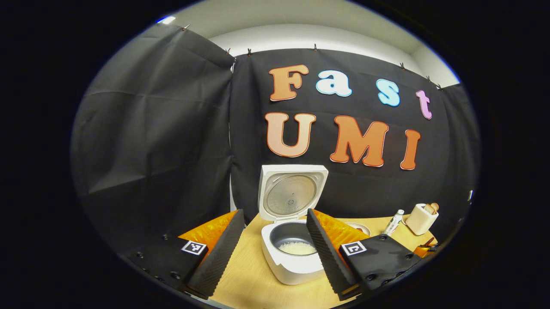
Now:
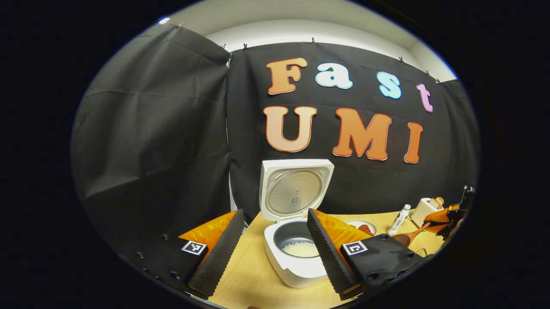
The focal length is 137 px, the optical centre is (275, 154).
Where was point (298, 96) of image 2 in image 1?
[299, 103]
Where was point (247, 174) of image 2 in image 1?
[248, 176]
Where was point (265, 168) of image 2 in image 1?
[264, 171]
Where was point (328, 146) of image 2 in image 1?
[325, 152]
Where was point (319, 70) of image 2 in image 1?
[319, 78]
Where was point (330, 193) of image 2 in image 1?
[325, 197]
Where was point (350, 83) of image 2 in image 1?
[350, 91]
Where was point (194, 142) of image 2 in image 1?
[197, 144]
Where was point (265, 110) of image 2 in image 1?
[267, 116]
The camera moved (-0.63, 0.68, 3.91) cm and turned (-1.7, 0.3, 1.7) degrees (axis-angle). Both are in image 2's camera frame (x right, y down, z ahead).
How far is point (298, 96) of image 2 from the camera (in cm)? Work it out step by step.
Same point in image 1: (299, 103)
Lens distortion: too large to triangulate
Depth by eye ≈ 77.4 cm
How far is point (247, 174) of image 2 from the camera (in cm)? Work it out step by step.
Same point in image 1: (248, 176)
Lens distortion: small
With the camera's turn undone = (248, 176) rotated by (1.7, -0.3, -1.7) degrees = (248, 173)
Parallax in x = 248 − 247 = 1 px, too small to triangulate
Depth by eye ≈ 95.3 cm
